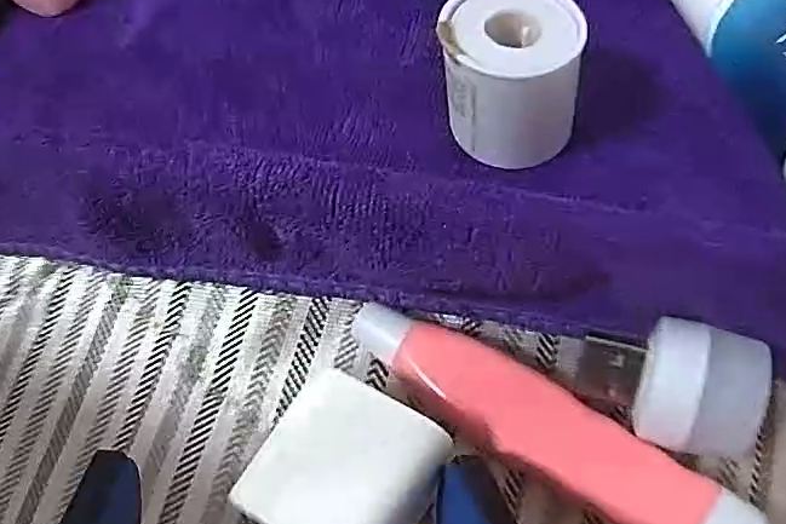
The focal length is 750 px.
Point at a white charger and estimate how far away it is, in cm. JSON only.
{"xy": [345, 494], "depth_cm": 11.2}
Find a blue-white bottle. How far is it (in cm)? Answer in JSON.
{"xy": [775, 22], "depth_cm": 12.3}
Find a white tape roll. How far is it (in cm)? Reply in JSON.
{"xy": [511, 70], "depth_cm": 13.3}
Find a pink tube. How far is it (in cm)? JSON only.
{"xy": [563, 445], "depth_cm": 11.8}
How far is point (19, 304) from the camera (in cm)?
17.5
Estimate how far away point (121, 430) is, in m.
0.153
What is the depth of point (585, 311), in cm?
12.3
